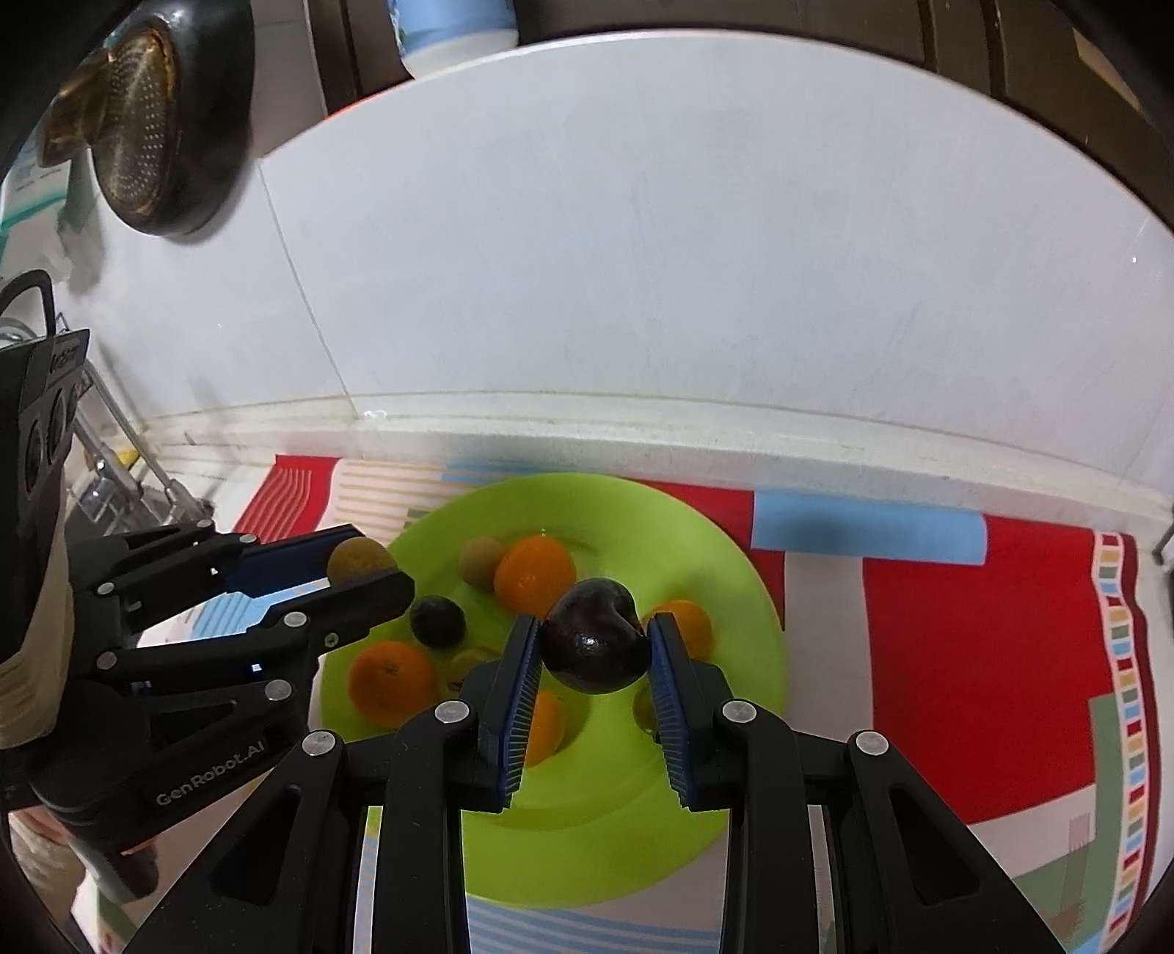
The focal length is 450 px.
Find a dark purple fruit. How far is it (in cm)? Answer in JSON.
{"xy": [593, 641], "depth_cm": 10.2}
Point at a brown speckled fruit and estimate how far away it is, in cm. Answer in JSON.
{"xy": [356, 558], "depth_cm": 14.2}
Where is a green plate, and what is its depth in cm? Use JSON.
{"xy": [596, 826], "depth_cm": 14.3}
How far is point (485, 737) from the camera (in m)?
0.070
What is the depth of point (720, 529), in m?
0.232
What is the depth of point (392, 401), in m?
0.277
